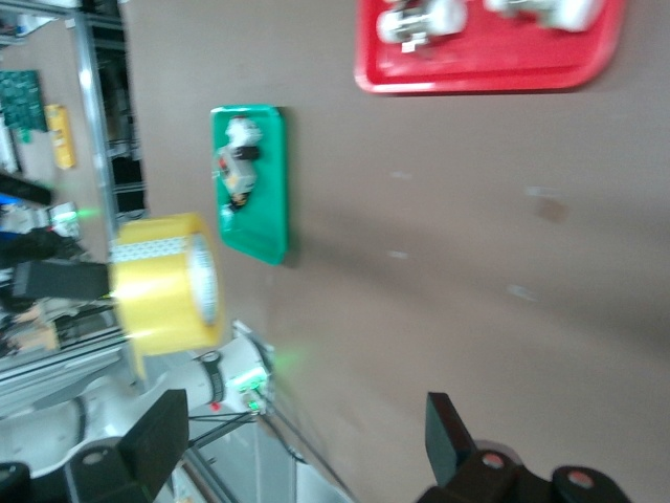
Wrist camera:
| proximity winner the tape at 165,283 vs the surface at 625,429 | the tape at 165,283 |
| the surface at 337,61 camera depth | 67 cm |
| the surface at 568,446 z-depth | 52 cm |
| viewer distance to the surface at 535,125 | 47 cm |
| the surface at 568,446 distance from the tape at 165,283 | 52 cm |
| the surface at 621,305 distance from lens | 44 cm |
